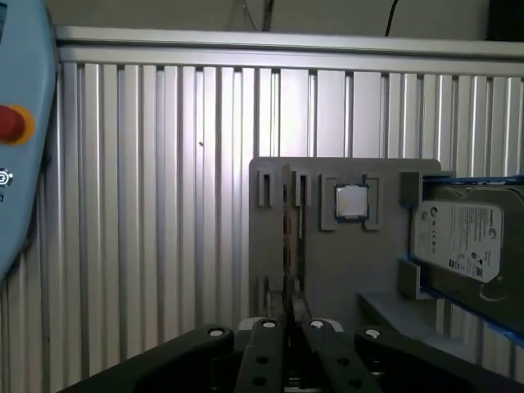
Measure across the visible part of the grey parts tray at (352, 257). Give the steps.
Physical size ≈ 17.5 cm
Edges: (343, 325), (345, 159)
Size in the image = √((345 − 343)² + (325 − 159)²) = 166 px
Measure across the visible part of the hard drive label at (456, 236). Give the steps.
Physical size ≈ 5.7 cm
Edges: (454, 271), (459, 203)
Size in the image = √((459 − 454)² + (271 − 203)²) = 68 px
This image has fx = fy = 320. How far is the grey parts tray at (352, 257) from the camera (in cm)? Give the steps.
Depth = focal length × physical size ÷ size in the image = 320 × 17.5 ÷ 166 = 33.7 cm
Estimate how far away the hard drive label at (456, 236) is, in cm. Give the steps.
Depth = focal length × physical size ÷ size in the image = 320 × 5.7 ÷ 68 = 26.8 cm
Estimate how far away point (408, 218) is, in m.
0.339
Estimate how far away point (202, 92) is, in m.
0.332
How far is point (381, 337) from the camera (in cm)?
10.1
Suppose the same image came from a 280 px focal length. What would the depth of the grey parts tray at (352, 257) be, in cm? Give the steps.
Depth = focal length × physical size ÷ size in the image = 280 × 17.5 ÷ 166 = 29.5 cm
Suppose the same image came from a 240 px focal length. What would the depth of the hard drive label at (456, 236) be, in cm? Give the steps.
Depth = focal length × physical size ÷ size in the image = 240 × 5.7 ÷ 68 = 20.1 cm
